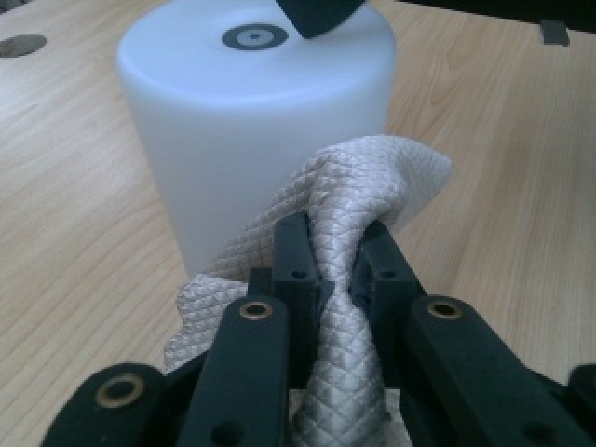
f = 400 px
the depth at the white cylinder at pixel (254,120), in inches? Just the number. 3.9
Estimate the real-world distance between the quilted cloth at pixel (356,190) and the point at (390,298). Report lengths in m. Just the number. 0.028
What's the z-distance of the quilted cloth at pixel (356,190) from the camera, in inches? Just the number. 3.8
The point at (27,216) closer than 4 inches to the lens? No.
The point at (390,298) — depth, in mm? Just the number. 79
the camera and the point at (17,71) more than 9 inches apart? Yes.
